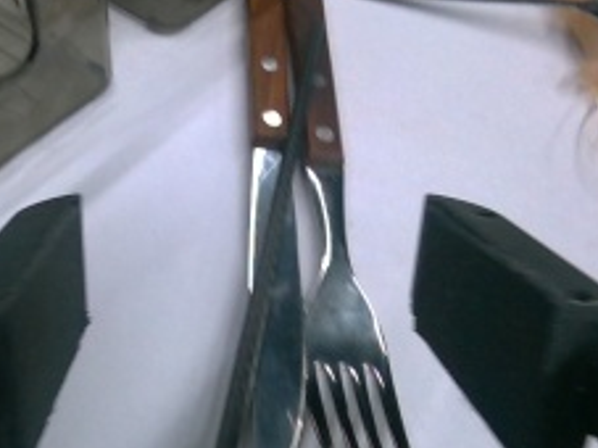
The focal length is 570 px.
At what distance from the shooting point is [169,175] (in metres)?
0.185

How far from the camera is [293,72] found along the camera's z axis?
0.213 metres

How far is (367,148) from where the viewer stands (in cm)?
20.8

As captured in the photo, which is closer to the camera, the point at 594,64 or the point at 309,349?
the point at 309,349

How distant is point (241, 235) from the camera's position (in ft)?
0.581

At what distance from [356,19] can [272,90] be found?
73mm

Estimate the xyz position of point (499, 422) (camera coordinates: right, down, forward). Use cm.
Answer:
(2.7, 2.7, 8.5)

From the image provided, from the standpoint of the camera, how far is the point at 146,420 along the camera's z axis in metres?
0.140

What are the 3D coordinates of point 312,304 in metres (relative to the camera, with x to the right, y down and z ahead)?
(0.003, 0.023, 0.166)

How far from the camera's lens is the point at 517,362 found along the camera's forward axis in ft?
0.262

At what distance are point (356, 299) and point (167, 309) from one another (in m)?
0.055

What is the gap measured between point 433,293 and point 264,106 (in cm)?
11.5

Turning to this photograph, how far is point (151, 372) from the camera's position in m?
0.147

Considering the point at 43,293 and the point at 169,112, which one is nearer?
the point at 43,293

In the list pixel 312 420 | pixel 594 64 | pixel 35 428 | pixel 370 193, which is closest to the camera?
pixel 35 428

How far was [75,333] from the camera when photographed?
0.295 feet

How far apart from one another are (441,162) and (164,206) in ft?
0.324
